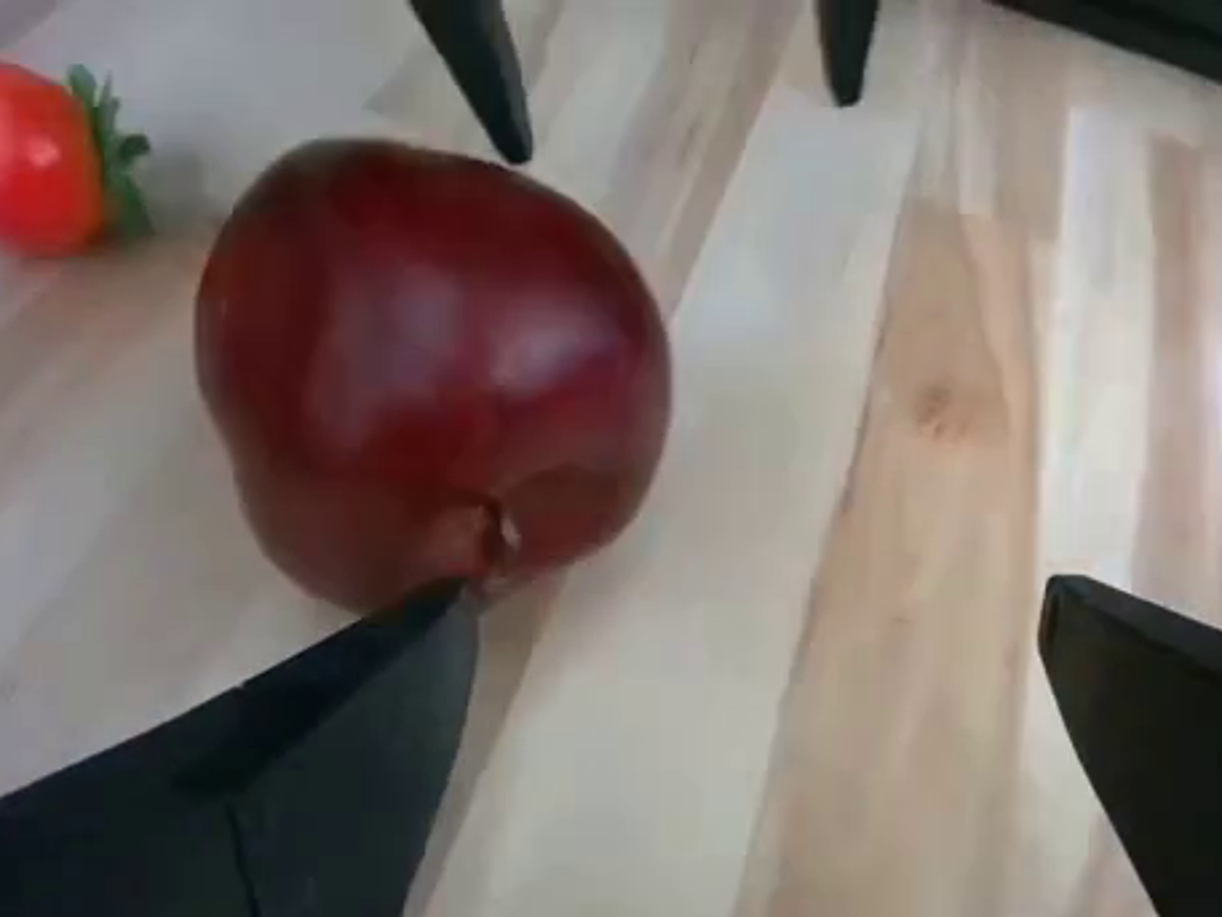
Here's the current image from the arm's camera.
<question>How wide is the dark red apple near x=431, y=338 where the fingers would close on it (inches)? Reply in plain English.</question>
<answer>The physical width of the dark red apple near x=431, y=338 comes out to 2.4 inches.</answer>
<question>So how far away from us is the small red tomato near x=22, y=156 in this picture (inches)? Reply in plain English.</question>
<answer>Seen from the camera, the small red tomato near x=22, y=156 lies at a depth of 6.0 inches.</answer>
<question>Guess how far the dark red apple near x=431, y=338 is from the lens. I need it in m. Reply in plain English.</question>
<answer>The camera is separated from the dark red apple near x=431, y=338 by 0.105 meters.</answer>
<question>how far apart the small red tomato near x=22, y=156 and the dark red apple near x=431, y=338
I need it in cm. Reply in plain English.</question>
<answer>Taking depth into account, the small red tomato near x=22, y=156 and the dark red apple near x=431, y=338 are 10.6 centimeters apart.</answer>
